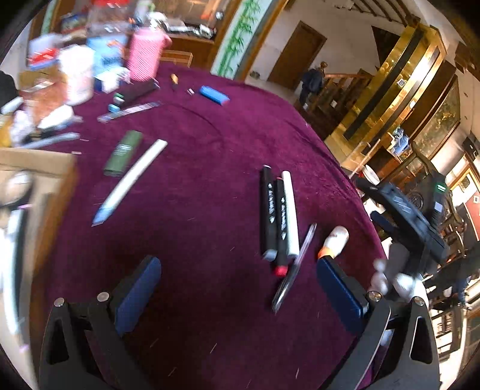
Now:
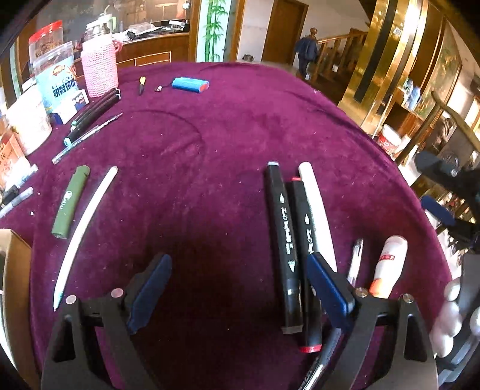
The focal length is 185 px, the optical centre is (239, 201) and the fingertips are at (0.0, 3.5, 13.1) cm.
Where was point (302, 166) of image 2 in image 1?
[284, 172]
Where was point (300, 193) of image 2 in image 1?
[281, 187]
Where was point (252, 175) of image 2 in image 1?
[253, 171]
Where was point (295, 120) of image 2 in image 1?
[285, 144]
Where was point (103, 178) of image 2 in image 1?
[155, 146]
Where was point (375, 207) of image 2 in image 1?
[330, 210]
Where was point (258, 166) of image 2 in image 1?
[257, 166]
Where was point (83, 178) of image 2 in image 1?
[139, 140]
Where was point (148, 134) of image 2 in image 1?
[185, 125]
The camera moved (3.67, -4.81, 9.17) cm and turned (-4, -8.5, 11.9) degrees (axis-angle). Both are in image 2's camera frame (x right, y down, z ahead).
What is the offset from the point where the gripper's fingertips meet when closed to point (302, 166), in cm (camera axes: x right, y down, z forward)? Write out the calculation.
Match in image 1: (284, 172)
Lens distortion: small
Without the rotation = (284, 172) rotated by (4, 8.5, -11.9) degrees = (306, 145)
Disparity in y = 145 − 166 = -21 px
Pixels from centre = 145 − 201 = -56 px
Depth = (focal length × move down − pixels from centre × move ahead) ÷ disparity = (185 × (-4.81) − (-56) × 9.17) ÷ (-21) = (-889.85 − (-513.52)) ÷ (-21) = -376.33 ÷ (-21) = 17.9 cm
Right of the camera ≈ 6.4 cm
Down from the camera ≈ -3.6 cm
From the fingertips = (right, down, depth) − fingertips = (6.4, -3.6, 17.9) − (0.0, 3.5, 13.1) = (6.4, -7.1, 4.8) cm
Between the fingers? no
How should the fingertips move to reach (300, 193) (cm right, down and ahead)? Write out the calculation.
Match in image 1: (281, 187)
Lens distortion: small
Without the rotation = (281, 187) rotated by (4, 8.5, -11.9) degrees = (306, 161)
Disparity in y = 161 − 193 = -32 px
Pixels from centre = 161 − 201 = -40 px
Depth = (focal length × move down − pixels from centre × move ahead) ÷ disparity = (185 × (-4.81) − (-40) × 9.17) ÷ (-32) = (-889.85 − (-366.8)) ÷ (-32) = -523.05 ÷ (-32) = 16.3 cm
Right of the camera ≈ 5.6 cm
Down from the camera ≈ -0.7 cm
From the fingertips = (right, down, depth) − fingertips = (5.6, -0.7, 16.3) − (0.0, 3.5, 13.1) = (5.6, -4.2, 3.2) cm
Between the fingers? no
